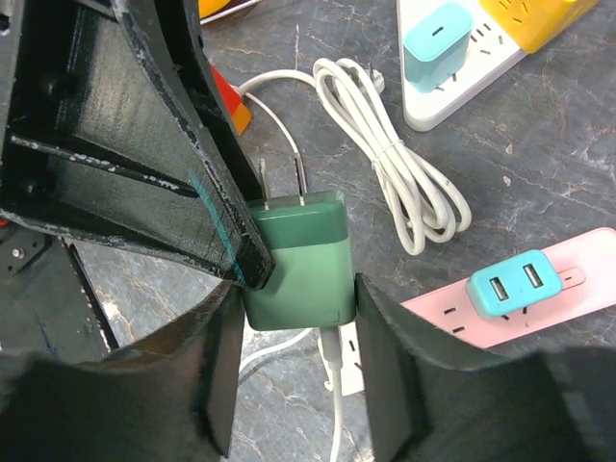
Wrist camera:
Seen from behind a backlit sign showing this photo, does the boxy green plug at (309, 293) appear to the right or left of the white power strip at (493, 53)?
A: left
B: right
B
If someone meant to list the white power strip at (493, 53) and the boxy green plug at (309, 293) from right to left but mistakenly went left to right, which would they name first, the boxy green plug at (309, 293) or the white power strip at (493, 53)?
A: the white power strip
B: the boxy green plug
B
Assuming they are the same real size, which would fill less of this camera's frame, the white power strip at (493, 53) or the boxy green plug at (309, 293)?
A: the white power strip
B: the boxy green plug
A
